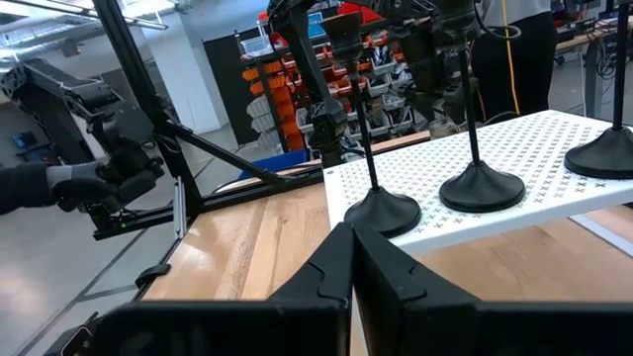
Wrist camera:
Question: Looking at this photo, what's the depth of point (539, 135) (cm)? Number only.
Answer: 36.3

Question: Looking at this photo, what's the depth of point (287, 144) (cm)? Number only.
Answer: 287.5

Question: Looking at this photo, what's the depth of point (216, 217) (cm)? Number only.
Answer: 75.0

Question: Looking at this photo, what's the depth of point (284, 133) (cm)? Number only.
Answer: 284.7

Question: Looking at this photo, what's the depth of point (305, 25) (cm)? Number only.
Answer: 66.8

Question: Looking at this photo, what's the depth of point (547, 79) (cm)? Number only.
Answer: 200.6

